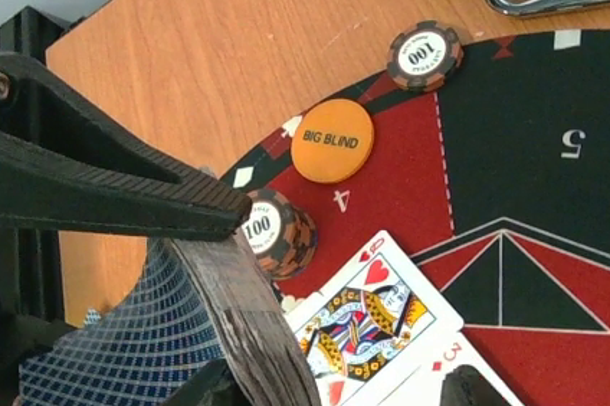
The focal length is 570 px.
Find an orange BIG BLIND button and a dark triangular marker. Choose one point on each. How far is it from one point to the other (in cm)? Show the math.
Orange BIG BLIND button: pixel (333, 138), depth ≈ 30.5 cm
Dark triangular marker: pixel (534, 303), depth ≈ 23.6 cm
Difference in the image plane ≈ 11.4 cm
Depth difference = 30.5 - 23.6 = 6.9 cm
Total distance = √(difference in the image plane² + depth difference²) = √(11.4² + 6.9²) = 13.3 cm
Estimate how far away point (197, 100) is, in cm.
37.1
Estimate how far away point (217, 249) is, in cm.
11.0
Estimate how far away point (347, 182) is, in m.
0.30
